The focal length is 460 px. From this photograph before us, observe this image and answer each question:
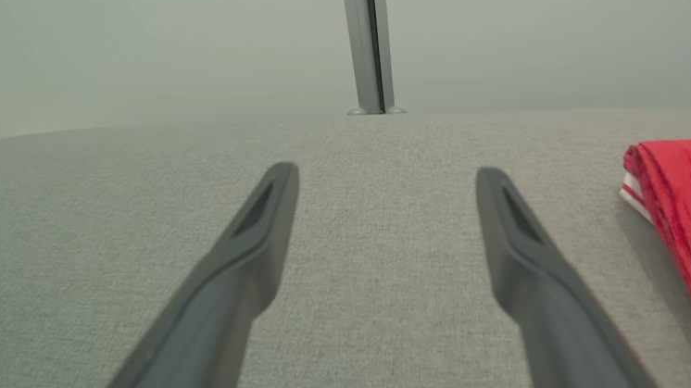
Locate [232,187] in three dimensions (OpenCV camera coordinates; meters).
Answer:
(-0.092, -0.006, 0.383)

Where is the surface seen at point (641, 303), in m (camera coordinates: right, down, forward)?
(0.154, 0.058, 0.226)

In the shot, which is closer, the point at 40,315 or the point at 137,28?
the point at 40,315

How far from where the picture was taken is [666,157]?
23.1 centimetres

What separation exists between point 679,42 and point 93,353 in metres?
0.780

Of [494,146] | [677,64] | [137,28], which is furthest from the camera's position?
[137,28]

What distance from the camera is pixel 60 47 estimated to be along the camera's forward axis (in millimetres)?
861

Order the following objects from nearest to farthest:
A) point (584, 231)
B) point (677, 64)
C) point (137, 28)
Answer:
1. point (584, 231)
2. point (677, 64)
3. point (137, 28)

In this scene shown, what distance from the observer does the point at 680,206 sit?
8.35 inches

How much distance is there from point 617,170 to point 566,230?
0.090 metres

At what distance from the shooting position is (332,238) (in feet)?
1.004

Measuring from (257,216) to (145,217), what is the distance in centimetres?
30.0

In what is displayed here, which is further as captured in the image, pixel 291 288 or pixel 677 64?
pixel 677 64

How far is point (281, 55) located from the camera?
0.773 metres

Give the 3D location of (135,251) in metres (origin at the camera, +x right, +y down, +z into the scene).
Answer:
(-0.143, 0.038, 0.330)

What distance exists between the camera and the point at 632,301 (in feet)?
0.751

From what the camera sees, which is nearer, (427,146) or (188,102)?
(427,146)

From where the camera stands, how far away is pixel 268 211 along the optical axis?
0.095 m

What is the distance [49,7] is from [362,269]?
0.849 m

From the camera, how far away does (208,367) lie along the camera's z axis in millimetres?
69

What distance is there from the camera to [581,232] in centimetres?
27.4

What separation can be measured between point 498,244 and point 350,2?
68.9 cm

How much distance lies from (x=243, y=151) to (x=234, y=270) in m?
0.372
